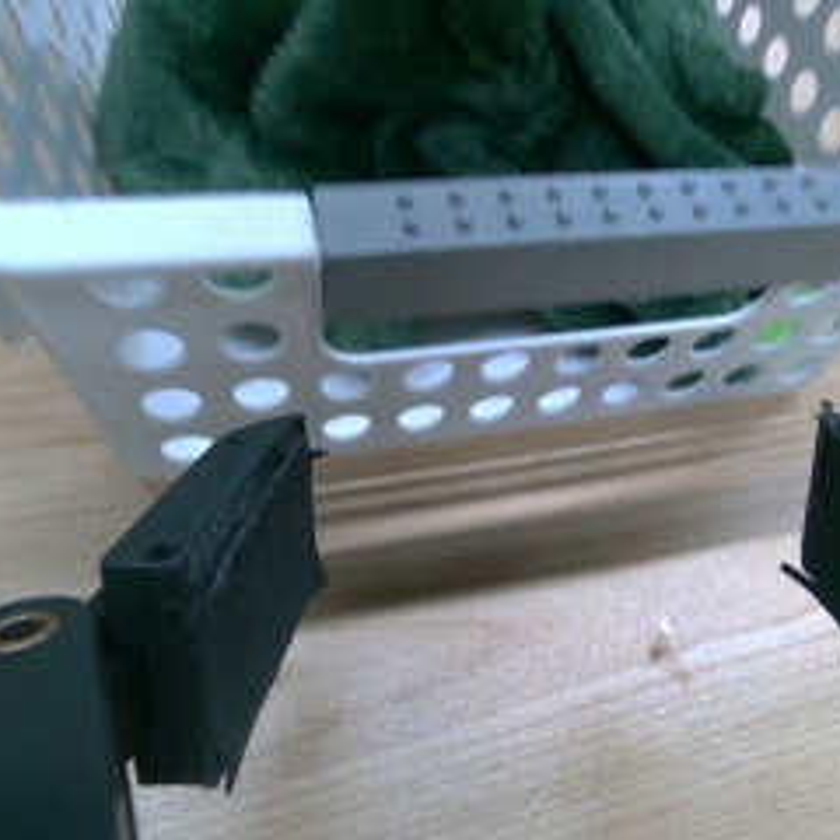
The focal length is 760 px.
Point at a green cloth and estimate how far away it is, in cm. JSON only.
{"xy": [442, 89], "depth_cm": 16.3}
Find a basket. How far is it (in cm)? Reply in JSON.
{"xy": [40, 225], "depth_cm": 8.2}
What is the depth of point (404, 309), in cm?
9.9
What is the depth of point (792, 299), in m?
0.141
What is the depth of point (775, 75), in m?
0.182
